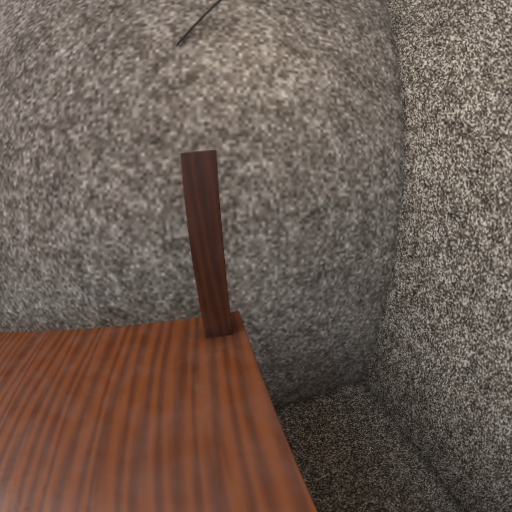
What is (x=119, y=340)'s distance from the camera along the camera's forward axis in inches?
15.78

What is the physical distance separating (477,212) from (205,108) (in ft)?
2.75

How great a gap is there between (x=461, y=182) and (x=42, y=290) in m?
1.41

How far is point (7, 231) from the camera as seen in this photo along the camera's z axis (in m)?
0.51

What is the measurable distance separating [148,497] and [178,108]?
773 mm

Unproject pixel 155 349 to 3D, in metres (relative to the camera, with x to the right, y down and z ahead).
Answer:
(-0.177, 0.164, 0.385)

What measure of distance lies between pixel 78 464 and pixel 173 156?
0.68 metres

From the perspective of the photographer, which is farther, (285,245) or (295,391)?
(295,391)

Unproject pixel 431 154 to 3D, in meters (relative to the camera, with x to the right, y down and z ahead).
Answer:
(0.597, -0.345, 0.635)

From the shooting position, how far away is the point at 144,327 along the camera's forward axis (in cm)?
44.3

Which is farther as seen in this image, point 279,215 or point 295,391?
point 295,391

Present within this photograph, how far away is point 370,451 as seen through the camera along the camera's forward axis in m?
0.78

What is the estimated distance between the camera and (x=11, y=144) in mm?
427

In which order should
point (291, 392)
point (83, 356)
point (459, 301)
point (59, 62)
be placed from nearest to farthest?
point (83, 356)
point (59, 62)
point (459, 301)
point (291, 392)

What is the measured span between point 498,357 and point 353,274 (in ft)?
2.06

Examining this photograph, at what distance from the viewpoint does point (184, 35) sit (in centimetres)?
46.2

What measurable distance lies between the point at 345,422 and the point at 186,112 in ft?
4.64

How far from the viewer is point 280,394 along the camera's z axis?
1054mm

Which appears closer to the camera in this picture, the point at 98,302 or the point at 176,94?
the point at 176,94

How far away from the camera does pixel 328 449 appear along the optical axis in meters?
0.83

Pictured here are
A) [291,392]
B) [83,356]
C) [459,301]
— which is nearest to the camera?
[83,356]

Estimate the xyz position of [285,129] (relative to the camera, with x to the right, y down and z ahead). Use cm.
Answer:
(8.6, -36.8, 64.5)

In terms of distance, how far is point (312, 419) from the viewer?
3.293 ft
